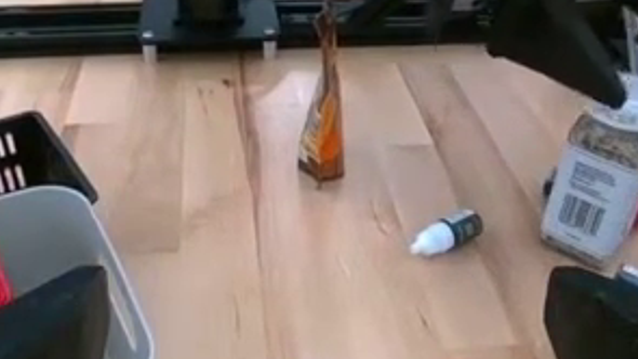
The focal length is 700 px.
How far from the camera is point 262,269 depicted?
1.345ft

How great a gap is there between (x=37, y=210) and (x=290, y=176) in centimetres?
19.4

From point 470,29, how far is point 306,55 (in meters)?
0.16

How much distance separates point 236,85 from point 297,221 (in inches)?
7.21

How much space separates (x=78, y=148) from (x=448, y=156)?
26.9 cm

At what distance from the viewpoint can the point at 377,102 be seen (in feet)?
1.88

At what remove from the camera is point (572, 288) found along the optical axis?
0.10 m

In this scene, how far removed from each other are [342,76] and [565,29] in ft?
0.86

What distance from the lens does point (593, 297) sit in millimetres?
97

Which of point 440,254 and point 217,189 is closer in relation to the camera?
point 440,254

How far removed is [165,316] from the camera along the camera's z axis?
14.79 inches

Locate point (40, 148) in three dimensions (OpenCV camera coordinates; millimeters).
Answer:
(-180, -20, 436)

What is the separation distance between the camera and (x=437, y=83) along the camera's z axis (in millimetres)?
604

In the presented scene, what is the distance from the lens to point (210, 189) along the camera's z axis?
0.47m

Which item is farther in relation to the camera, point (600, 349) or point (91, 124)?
point (91, 124)

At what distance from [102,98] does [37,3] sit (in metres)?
0.21

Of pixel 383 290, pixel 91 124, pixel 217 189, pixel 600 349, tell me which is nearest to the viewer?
pixel 600 349

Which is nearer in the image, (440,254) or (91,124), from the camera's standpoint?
(440,254)

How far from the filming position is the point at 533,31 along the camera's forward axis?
379mm

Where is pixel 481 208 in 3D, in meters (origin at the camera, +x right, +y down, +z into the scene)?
(0.105, 0.019, 0.468)

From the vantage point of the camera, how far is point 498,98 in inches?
23.15

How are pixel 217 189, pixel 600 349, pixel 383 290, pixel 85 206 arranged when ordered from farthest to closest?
pixel 217 189 → pixel 383 290 → pixel 85 206 → pixel 600 349

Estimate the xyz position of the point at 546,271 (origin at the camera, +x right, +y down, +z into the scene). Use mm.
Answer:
(133, 54, 422)
